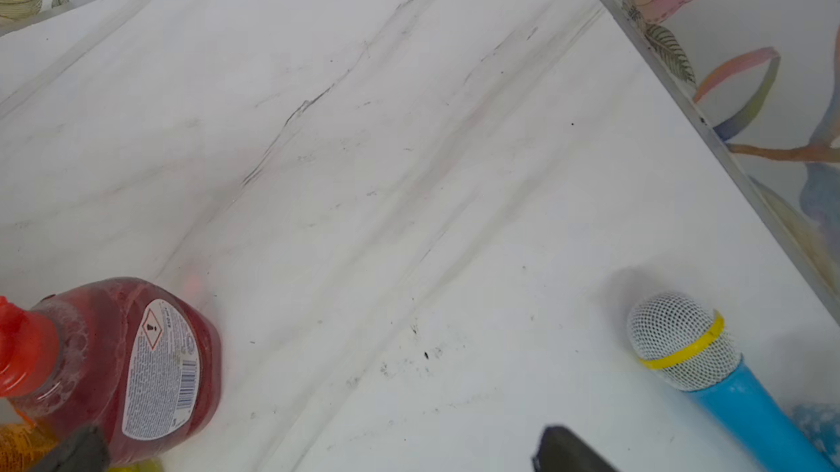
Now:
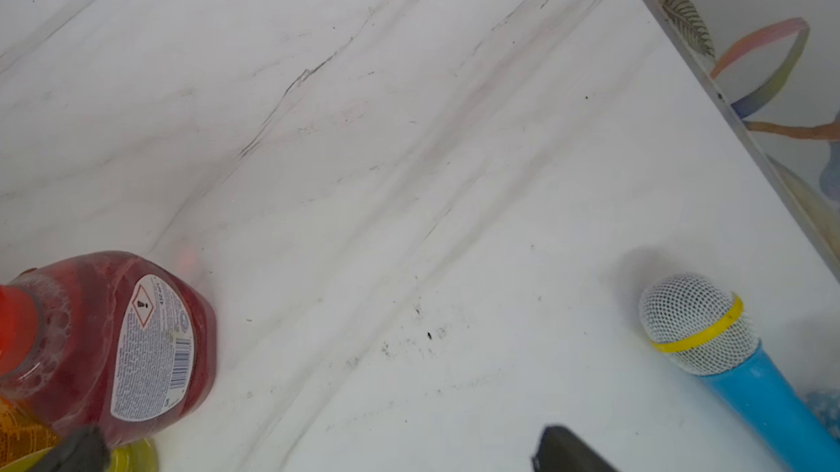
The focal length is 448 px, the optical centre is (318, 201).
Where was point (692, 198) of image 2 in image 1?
[676, 218]
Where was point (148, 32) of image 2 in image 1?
[155, 67]
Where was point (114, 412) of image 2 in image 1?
[125, 431]
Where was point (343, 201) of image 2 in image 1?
[341, 226]
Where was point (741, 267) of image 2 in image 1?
[725, 285]
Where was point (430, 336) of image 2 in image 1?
[427, 356]
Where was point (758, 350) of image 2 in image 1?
[740, 365]
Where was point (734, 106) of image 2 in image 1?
[716, 130]
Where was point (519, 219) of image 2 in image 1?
[510, 241]
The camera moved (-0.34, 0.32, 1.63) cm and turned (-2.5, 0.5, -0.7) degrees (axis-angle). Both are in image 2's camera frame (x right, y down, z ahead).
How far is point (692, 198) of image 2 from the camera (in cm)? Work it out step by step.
Same point in image 1: (676, 218)
Lens distortion: small
Without the rotation = (676, 218) rotated by (2.5, -0.5, 0.7) degrees = (669, 203)
Disparity in x = 669 - 692 = -23 px
Pixels from centre = 669 - 318 = 351 px
Depth = (focal length * move right - pixels from centre * move ahead) / disparity = (448 * (-0.34) - 351 * 1.63) / (-23) = (-152.32 - 572.13) / (-23) = -724.45 / (-23) = 31.5 cm
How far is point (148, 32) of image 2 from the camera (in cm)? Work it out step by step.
Same point in image 1: (155, 67)
Lens distortion: small, but non-square pixels can throw off triangulation
Depth: about 43.2 cm
